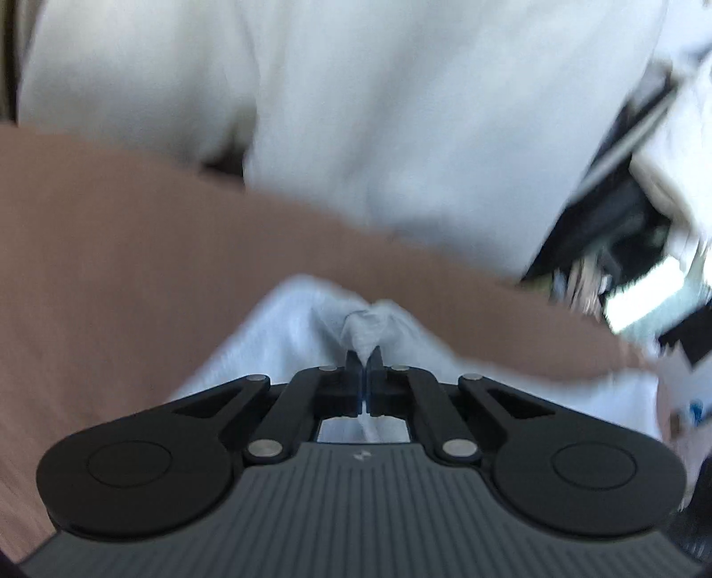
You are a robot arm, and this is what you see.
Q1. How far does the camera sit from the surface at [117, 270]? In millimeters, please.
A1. 143

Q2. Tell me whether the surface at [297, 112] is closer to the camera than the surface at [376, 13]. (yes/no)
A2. No.

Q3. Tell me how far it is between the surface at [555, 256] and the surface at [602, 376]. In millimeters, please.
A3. 329

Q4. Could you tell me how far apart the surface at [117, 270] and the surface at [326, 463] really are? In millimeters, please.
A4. 157

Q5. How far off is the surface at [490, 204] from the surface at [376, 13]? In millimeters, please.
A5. 247

